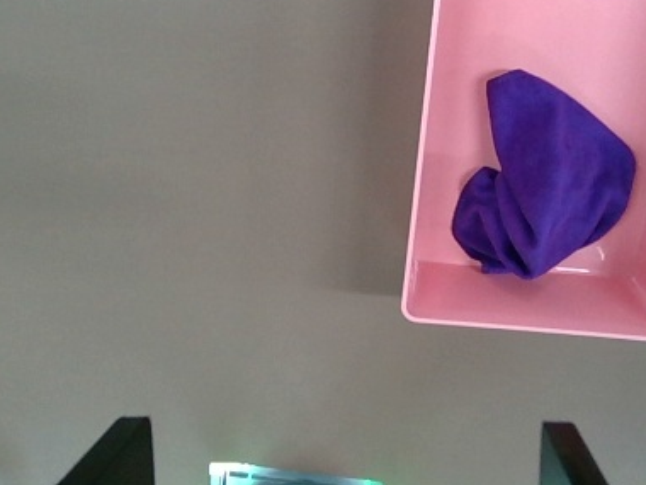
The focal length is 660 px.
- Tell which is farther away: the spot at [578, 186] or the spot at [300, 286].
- The spot at [300, 286]
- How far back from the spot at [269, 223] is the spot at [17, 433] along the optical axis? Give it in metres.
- 0.138 m
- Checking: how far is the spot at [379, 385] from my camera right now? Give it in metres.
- 0.706 m
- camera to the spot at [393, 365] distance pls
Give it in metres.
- 0.694 m
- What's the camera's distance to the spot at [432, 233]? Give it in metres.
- 0.627 m
